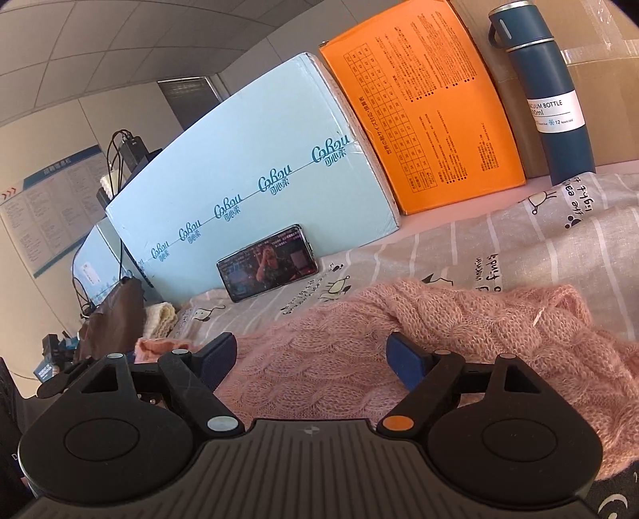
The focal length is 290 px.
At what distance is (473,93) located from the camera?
0.289 m

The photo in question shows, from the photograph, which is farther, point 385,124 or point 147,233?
point 147,233

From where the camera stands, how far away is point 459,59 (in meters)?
0.271

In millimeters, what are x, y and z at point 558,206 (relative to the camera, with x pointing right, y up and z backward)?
(241, 58, -209)

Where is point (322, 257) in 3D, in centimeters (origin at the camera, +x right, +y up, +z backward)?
(1.9, 1.2, -42.7)

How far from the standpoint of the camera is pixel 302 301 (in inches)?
13.78

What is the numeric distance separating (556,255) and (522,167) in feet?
0.733

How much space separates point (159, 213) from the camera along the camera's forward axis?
46.6 centimetres

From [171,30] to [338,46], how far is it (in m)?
2.933

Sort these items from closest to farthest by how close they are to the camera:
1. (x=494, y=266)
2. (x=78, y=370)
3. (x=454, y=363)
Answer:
(x=454, y=363), (x=494, y=266), (x=78, y=370)

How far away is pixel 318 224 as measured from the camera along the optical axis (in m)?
0.420

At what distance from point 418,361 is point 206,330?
1.235 feet

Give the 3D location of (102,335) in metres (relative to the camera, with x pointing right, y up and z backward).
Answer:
(-0.399, -0.135, -0.463)

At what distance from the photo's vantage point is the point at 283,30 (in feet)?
10.385

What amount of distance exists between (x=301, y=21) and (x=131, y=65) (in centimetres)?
228.7

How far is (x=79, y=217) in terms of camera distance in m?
1.940

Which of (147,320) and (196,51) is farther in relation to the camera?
(196,51)

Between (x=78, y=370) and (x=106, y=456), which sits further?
(x=78, y=370)

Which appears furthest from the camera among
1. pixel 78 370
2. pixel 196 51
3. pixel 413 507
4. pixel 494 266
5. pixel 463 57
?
pixel 196 51

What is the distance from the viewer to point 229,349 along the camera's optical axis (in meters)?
0.124

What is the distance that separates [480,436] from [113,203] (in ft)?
2.022

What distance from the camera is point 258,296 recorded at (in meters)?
0.452

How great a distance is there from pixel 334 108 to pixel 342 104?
0.060 ft
